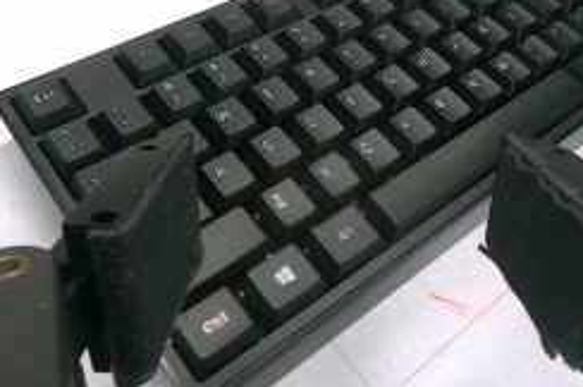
Measured across, the key at [283, 285] comes to 2.0 cm.
Between the key at [283, 285] and the keyboard at [347, 84], the distance is 8.7 cm.
From where the picture was taken, the keyboard is about 19.6 cm away.
In this image, the depth of the key at [283, 285] is roughly 14.9 cm.
